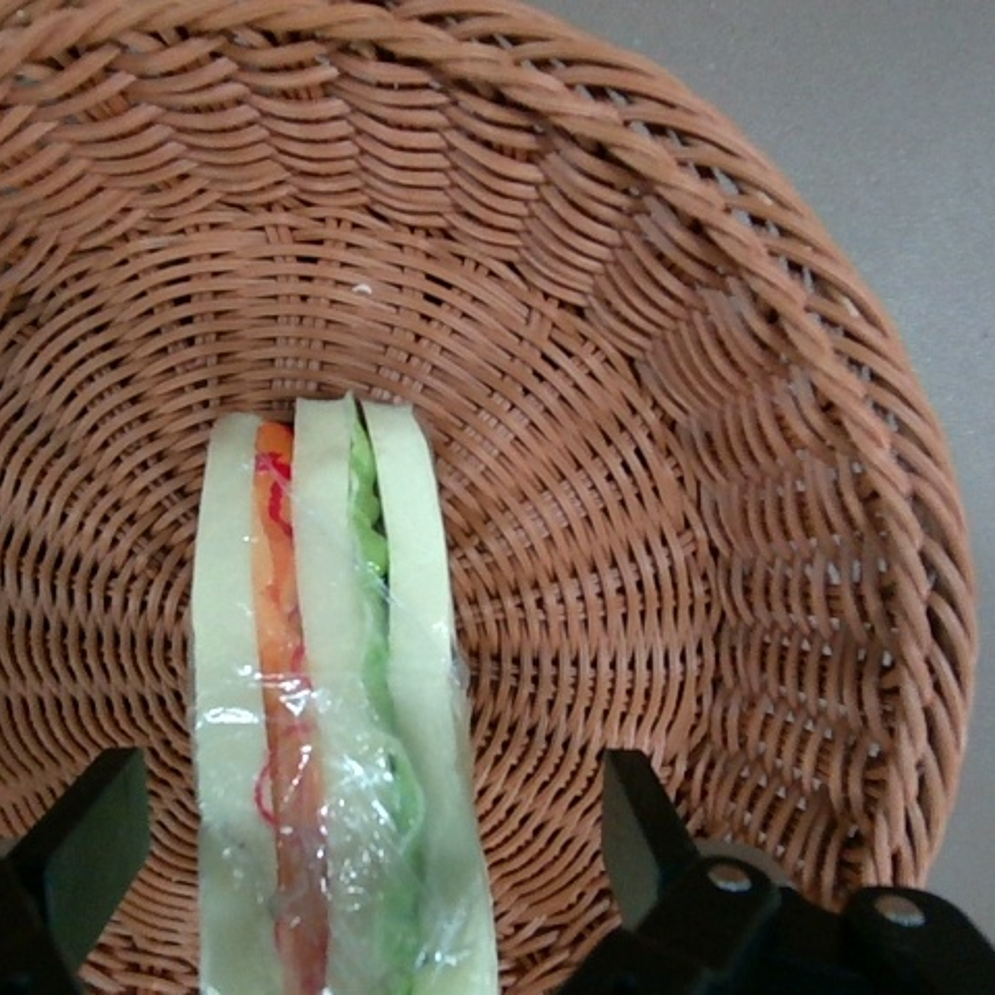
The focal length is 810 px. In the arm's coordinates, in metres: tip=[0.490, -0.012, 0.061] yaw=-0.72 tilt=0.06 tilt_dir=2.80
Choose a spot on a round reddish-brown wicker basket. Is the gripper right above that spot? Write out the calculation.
Round reddish-brown wicker basket: pixel (683, 415)
Where the gripper would land: (381, 765)
Offset right in the picture ≈ 0.067 m
Offset up in the picture ≈ 0.068 m
Picture right, in the arm's axes = (cos(yaw), sin(yaw)) = (cos(-0.72), sin(-0.72)) = (0.752, -0.659)
Picture up, in the arm's axes = (-sin(yaw), cos(yaw)) = (0.659, 0.752)
Move = offset right × picture right + offset up × picture up = 0.067 × (0.752, -0.659) + 0.068 × (0.659, 0.752) = (0.095, 0.007) m
Target = tip + move = (0.490, -0.012) + (0.095, 0.007) = (0.585, -0.005) m
Length of the move = √(0.095² + 0.007²) = 0.095 m
Lined up (within 0.02 m)? 0.095 ≥ 0.02, so no
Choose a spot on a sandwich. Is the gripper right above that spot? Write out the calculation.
Sandwich: pixel (326, 705)
Where the gripper would land: (381, 765)
Offset right in the picture ≈ -0.008 m
Offset up in the picture ≈ 0.020 m
Picture right, in the arm's axes = (cos(yaw), sin(yaw)) = (cos(-0.72), sin(-0.72)) = (0.752, -0.659)
Picture up, in the arm's axes = (-sin(yaw), cos(yaw)) = (0.659, 0.752)
Move = offset right × picture right + offset up × picture up = -0.008 × (0.752, -0.659) + 0.020 × (0.659, 0.752) = (0.007, 0.020) m
Target = tip + move = (0.490, -0.012) + (0.007, 0.020) = (0.497, 0.008) m
Length of the move = √(0.007² + 0.020²) = 0.021 m
Lined up (within 0.02 m)? 0.021 ≥ 0.02, so no
